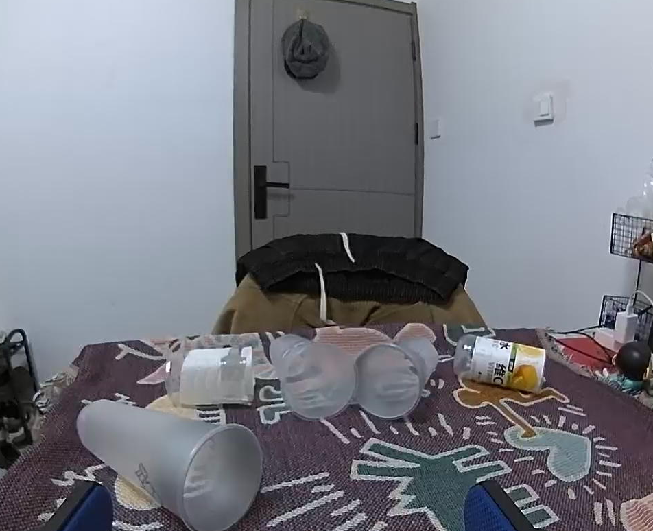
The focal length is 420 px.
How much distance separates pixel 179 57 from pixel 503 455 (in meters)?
1.87

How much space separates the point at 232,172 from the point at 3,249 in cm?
110.3

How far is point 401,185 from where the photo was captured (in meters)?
2.00

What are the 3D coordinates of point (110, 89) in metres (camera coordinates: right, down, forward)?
(-0.895, -0.821, 1.564)

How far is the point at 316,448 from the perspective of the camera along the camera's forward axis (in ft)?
1.27

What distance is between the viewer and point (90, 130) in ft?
5.13

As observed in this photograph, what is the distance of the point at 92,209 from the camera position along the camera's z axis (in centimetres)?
161.8

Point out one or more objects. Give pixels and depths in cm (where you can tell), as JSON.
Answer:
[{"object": "frosted grey cup", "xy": [180, 463], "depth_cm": 24.1}, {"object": "dark jacket", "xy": [351, 274], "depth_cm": 89.9}, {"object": "water bottle", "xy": [214, 374]}]

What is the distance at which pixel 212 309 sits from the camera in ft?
6.04

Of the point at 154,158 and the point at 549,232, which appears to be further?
the point at 154,158

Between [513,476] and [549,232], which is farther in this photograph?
[549,232]

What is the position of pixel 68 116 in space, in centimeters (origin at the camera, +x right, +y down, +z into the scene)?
(-107.9, -71.6, 152.4)

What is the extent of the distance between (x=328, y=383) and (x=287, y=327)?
0.40 metres

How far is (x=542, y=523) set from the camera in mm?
270

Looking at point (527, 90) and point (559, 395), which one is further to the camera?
point (527, 90)

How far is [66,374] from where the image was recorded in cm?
50.5

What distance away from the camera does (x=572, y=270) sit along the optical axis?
1.12 m

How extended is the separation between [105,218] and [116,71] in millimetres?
675
